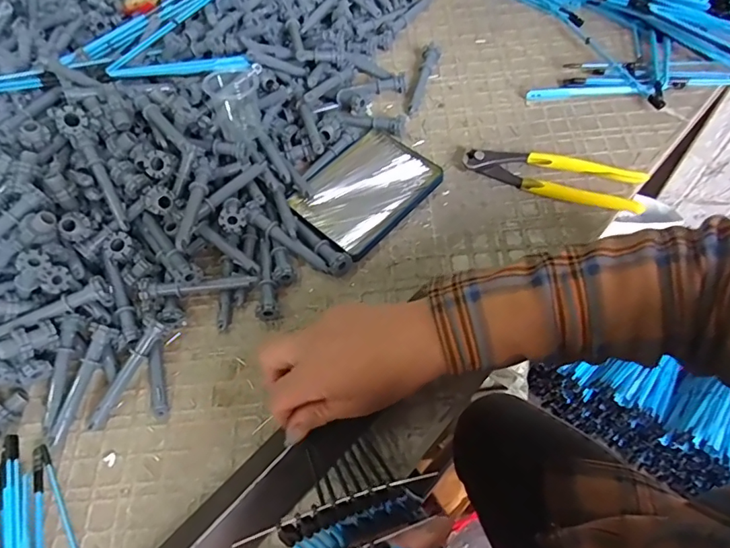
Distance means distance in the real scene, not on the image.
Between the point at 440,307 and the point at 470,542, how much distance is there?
83.7 cm

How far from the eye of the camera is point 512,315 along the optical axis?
30.0 cm

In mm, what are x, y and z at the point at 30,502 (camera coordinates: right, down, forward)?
(-233, 160, 355)

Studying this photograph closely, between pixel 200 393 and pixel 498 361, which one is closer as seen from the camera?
pixel 498 361

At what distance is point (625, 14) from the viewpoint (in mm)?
526

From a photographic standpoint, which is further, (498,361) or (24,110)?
(24,110)

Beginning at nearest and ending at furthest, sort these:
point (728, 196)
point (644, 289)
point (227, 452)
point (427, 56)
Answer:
point (644, 289)
point (227, 452)
point (427, 56)
point (728, 196)

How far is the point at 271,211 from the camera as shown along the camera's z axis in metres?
0.47

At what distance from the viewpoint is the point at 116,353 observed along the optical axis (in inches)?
16.37

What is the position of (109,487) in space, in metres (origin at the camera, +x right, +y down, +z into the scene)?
(-0.186, 0.156, 0.368)

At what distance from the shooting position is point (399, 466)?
0.35m

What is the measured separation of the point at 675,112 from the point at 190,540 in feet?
1.85

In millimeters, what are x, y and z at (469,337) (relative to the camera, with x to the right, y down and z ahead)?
(66, 40, 306)

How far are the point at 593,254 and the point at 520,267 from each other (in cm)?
4.5

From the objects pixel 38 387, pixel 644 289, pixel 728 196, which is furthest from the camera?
pixel 728 196

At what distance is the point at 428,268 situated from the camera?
0.43 metres

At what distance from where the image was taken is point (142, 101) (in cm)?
45.6

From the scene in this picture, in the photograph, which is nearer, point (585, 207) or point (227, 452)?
point (227, 452)

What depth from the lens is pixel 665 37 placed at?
50.9 cm

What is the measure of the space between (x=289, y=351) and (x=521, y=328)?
151 millimetres

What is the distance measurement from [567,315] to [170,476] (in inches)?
11.91

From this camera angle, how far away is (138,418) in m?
0.39

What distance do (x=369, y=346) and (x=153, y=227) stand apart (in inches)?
9.61
